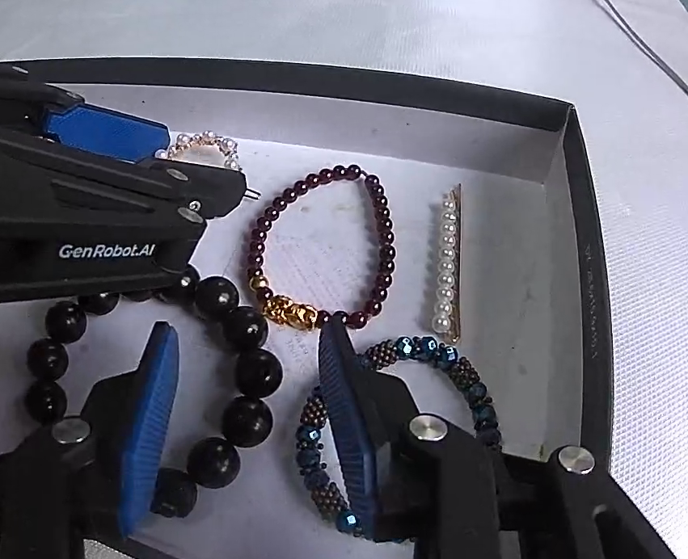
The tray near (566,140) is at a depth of 16.8 cm.
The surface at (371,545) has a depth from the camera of 12.2 cm.
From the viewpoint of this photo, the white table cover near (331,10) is 28.2 cm away.
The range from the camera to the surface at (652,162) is 20.6 cm.
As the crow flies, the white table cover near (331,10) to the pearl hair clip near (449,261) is 20.1 cm.
